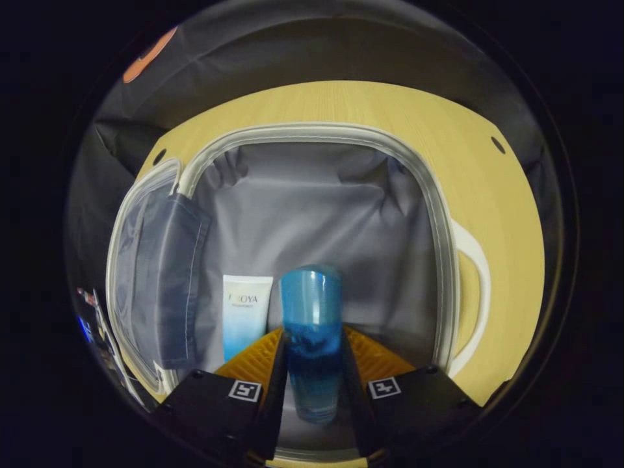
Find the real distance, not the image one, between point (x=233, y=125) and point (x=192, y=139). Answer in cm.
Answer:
Around 11.0cm.
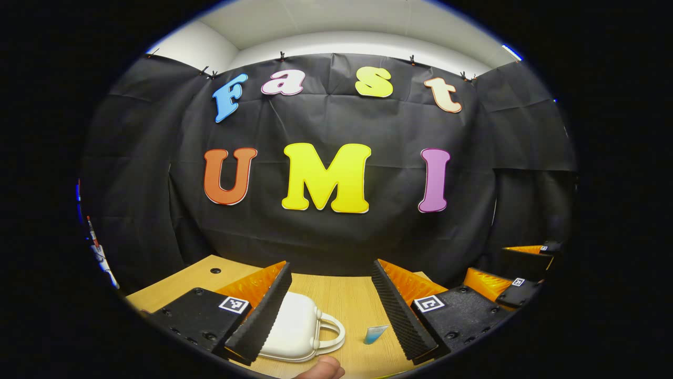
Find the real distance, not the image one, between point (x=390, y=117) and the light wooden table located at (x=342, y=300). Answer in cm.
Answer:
Around 84.2cm.
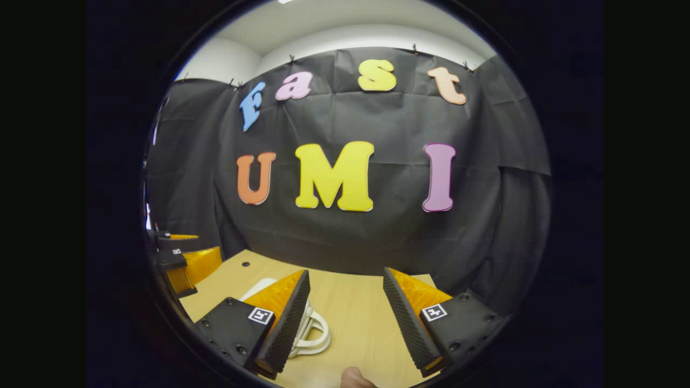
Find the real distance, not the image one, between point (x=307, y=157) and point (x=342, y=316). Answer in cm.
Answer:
Around 74.8cm.
